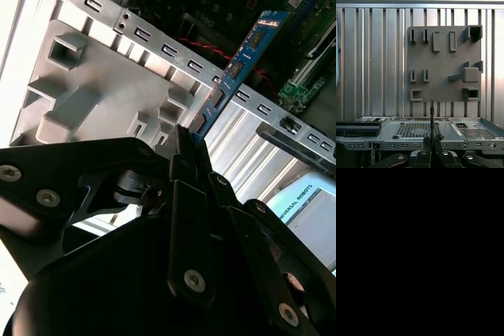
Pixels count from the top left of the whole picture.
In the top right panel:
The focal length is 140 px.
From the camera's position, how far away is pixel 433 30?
0.391m

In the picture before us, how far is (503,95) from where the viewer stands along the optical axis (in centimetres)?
39.5

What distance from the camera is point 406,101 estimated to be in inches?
15.74

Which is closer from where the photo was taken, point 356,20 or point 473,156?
point 473,156

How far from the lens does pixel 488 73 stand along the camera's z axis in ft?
1.301

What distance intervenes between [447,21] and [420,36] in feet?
0.296

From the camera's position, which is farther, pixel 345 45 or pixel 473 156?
pixel 345 45

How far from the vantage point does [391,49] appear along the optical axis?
0.400 metres

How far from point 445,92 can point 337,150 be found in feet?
0.931

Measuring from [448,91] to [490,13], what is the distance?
0.846 ft

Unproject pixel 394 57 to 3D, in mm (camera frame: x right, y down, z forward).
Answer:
(-72, -76, 400)

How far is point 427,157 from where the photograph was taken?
10.3 centimetres

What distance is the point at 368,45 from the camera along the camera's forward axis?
401 millimetres

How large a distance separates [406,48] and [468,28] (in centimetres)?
17.4

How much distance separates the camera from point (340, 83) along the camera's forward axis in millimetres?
402

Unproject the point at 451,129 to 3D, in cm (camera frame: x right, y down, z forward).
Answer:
(6.6, 9.6, 29.1)
